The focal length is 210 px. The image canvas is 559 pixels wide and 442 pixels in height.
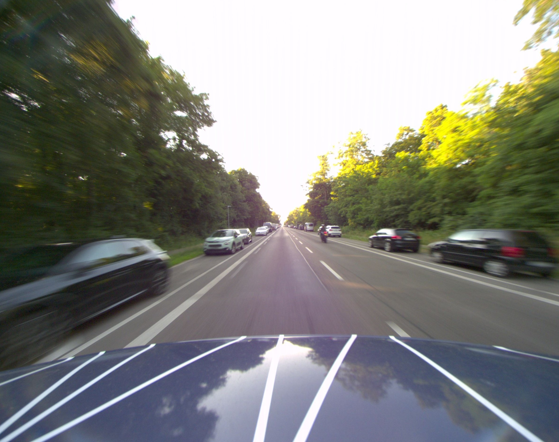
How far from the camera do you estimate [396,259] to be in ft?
34.0

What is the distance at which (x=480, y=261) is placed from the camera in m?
6.62

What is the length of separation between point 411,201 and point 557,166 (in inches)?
440

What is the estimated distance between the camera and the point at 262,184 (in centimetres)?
7986

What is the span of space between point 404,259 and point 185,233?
22.3 meters

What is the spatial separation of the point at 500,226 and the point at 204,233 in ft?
87.4

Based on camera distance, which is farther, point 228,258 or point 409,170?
point 409,170

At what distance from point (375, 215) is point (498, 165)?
13.6m

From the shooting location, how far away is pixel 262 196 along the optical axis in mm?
65723

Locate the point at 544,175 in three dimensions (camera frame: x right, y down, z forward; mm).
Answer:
(14662, -2496, 11764)

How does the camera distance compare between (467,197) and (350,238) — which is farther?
(350,238)

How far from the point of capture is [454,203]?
70.3 ft

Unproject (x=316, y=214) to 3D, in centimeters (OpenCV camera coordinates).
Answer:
(1184, -206, 6731)

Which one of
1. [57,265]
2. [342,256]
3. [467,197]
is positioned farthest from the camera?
[467,197]

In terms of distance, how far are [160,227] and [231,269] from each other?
12617 millimetres

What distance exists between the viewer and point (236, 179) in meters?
61.1

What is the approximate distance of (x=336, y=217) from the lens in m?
47.0

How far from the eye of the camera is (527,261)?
19.2 feet

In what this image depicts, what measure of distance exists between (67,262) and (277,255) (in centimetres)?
870

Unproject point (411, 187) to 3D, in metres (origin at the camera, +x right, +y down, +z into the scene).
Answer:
(14.26, -3.54, 23.06)

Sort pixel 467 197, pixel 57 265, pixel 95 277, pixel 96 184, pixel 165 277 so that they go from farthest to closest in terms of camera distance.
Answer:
1. pixel 467 197
2. pixel 96 184
3. pixel 165 277
4. pixel 57 265
5. pixel 95 277

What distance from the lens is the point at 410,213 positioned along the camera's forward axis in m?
22.4

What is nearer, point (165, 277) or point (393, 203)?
point (165, 277)
